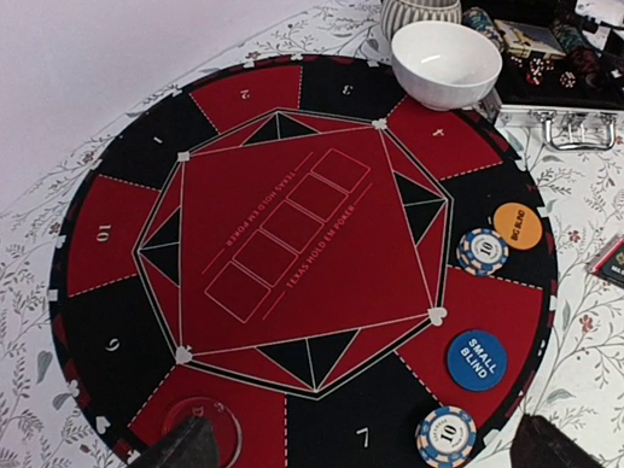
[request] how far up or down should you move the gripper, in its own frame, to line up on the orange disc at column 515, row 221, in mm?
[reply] The gripper's vertical error to the orange disc at column 515, row 221, expressed in its own frame, is 59 mm down.
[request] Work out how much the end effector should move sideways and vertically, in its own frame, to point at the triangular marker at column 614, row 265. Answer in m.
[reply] You'd move 0.240 m to the right and 0.089 m down.
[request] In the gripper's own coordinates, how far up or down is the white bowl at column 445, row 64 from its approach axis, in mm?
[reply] The up/down move of the end effector in its own frame that lines it up with the white bowl at column 445, row 64 is 73 mm up.
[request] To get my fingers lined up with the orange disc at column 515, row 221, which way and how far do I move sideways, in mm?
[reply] 140 mm to the right, roughly.
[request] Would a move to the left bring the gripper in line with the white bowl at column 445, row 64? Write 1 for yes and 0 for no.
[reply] 0
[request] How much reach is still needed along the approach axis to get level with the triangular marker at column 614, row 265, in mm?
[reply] 236 mm more.
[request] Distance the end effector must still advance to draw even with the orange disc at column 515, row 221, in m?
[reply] 0.271 m ahead.
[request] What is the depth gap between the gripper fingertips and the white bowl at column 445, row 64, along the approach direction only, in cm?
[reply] Around 40.3 cm to go.
